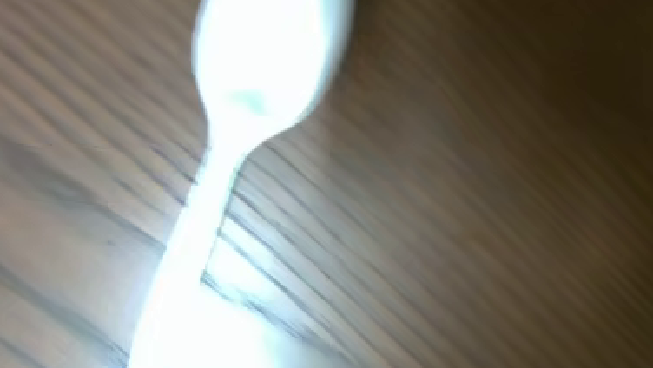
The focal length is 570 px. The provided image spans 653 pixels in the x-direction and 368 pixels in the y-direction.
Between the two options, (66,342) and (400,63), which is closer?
(400,63)

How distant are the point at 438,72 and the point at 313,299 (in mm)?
84

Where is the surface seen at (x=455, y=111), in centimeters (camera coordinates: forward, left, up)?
(17.6, -4.0, 2.2)

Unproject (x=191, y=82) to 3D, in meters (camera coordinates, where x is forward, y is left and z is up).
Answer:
(0.175, 0.041, 0.031)

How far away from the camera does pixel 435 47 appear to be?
172mm

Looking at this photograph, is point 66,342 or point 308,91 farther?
point 66,342

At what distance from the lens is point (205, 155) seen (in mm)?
179

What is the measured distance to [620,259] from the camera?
184mm

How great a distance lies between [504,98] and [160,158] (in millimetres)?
109

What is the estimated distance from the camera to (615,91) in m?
0.173

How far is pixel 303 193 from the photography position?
0.183m

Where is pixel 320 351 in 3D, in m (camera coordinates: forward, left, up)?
(0.195, 0.002, -0.059)

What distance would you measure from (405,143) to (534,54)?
4.6cm

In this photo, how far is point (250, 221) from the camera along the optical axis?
0.185 meters

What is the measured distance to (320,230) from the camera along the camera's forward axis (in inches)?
7.29

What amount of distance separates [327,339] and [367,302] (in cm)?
2.0

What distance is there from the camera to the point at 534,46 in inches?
6.73

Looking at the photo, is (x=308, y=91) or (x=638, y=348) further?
(x=638, y=348)

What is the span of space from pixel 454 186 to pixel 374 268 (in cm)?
3.8

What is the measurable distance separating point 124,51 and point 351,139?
0.074m

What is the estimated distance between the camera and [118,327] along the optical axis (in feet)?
0.639
